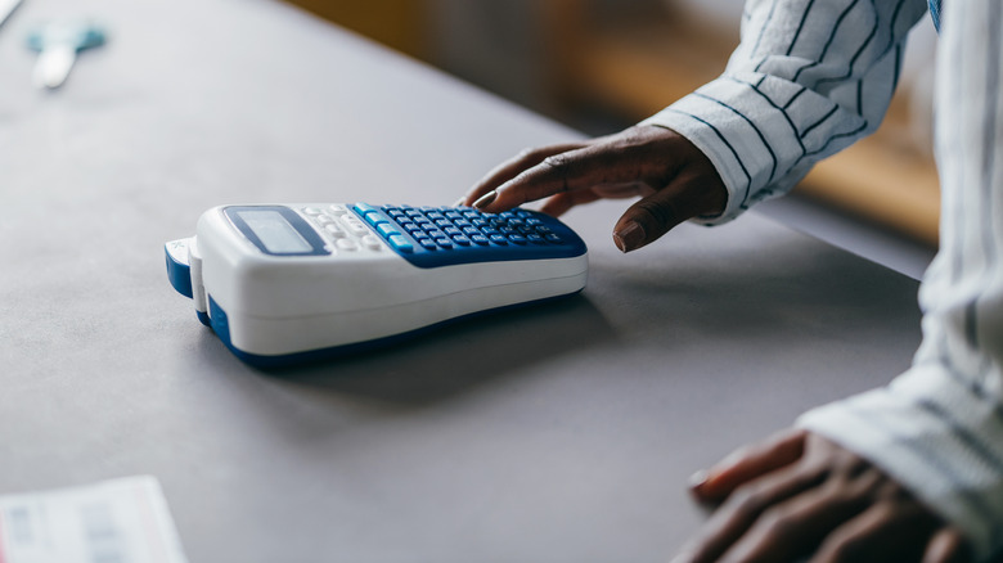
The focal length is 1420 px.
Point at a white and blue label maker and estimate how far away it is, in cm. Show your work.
Location: (361, 273)
Edges: (172, 284), (585, 257)
Span in the image = √((585 − 172)² + (284 − 257)²) = 414 px
Physical span ≈ 18.7 cm
Depth = focal length × physical span / span in the image = 1420 × 18.7 / 414 = 64.1 cm
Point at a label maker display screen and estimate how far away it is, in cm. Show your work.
Location: (277, 230)
Edges: (225, 211), (327, 251)
Span in the image = √((327 − 225)² + (251 − 211)²) = 110 px
Physical span ≈ 4.9 cm
Depth = focal length × physical span / span in the image = 1420 × 4.9 / 110 = 63.3 cm
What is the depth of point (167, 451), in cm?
58.6
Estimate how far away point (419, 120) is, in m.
0.923
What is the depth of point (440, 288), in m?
0.652
